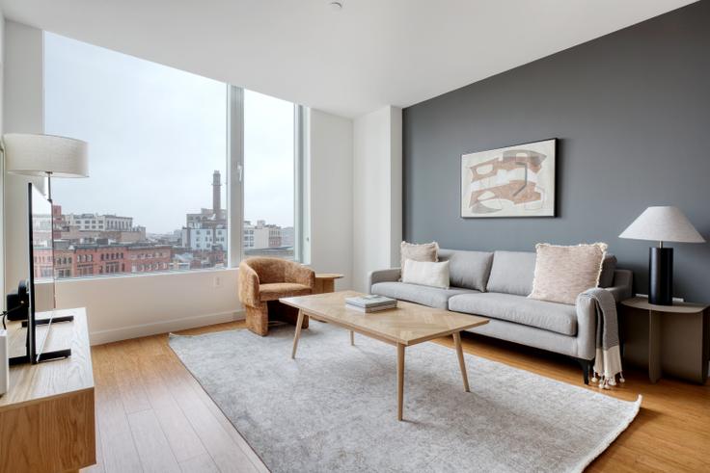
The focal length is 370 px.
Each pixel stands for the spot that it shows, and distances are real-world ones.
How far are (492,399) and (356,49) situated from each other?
2997mm

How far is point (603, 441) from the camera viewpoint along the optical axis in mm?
1778

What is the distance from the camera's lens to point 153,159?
149 inches

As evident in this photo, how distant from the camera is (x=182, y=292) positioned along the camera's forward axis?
3840 mm

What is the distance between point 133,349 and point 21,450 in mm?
2274

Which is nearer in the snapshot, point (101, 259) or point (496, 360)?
point (496, 360)

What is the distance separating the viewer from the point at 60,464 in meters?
1.19

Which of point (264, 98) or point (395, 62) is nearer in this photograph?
point (395, 62)

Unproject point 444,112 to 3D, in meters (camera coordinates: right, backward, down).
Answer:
(1.08, -4.42, -1.50)

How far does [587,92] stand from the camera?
323 centimetres

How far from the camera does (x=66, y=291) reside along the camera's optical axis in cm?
316

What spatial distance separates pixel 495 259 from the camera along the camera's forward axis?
367cm

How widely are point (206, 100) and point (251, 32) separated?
139 centimetres

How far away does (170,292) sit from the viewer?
3.75 m

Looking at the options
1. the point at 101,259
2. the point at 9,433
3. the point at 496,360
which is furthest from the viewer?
the point at 101,259

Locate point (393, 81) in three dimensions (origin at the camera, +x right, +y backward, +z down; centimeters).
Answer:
(42, -402, -170)

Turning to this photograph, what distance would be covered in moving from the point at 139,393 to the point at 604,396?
115 inches

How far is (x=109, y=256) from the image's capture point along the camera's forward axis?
3.51 m

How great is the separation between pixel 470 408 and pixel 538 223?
2162mm

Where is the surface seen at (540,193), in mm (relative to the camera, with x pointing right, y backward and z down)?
(1779, -3514, -416)

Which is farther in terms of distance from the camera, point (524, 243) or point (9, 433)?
point (524, 243)

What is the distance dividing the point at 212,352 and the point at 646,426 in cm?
298

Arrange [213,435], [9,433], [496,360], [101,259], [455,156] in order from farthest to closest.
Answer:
[455,156] > [101,259] > [496,360] > [213,435] > [9,433]
